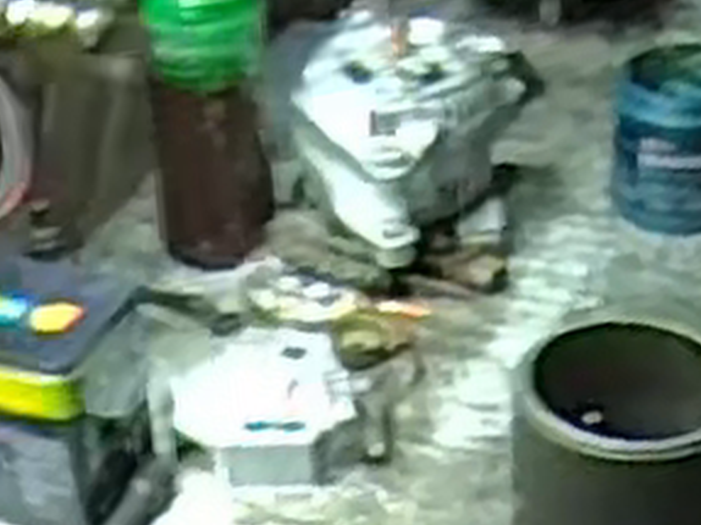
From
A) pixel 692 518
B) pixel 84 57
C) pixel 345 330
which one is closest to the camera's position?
pixel 692 518

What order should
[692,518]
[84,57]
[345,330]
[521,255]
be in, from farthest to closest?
1. [521,255]
2. [345,330]
3. [84,57]
4. [692,518]

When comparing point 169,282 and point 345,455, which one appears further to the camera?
point 169,282

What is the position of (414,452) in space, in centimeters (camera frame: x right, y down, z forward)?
(3.7, 11.3, 105.2)

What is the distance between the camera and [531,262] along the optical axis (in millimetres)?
1210

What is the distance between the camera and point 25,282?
1.011 metres

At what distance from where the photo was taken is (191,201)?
1179 millimetres

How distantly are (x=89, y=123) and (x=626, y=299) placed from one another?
38.2 cm

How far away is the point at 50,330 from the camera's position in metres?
0.954

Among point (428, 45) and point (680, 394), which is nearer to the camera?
point (680, 394)

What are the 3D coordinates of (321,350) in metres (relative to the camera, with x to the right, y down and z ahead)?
(-0.018, 0.055, 1.100)

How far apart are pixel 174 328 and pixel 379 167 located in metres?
0.181

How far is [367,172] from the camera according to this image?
3.654ft

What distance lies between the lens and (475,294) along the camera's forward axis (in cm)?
116.5

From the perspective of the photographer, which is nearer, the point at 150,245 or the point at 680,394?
the point at 680,394

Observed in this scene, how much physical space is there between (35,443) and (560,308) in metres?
0.366

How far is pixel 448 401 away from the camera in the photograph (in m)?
1.084

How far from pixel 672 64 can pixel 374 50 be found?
22.1 cm

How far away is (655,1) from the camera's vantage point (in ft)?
4.995

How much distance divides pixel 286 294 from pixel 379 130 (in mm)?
125

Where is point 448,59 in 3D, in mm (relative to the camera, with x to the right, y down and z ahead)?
(64, -134, 1177)

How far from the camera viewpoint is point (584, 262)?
1.201 meters

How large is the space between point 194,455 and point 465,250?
25.3 cm
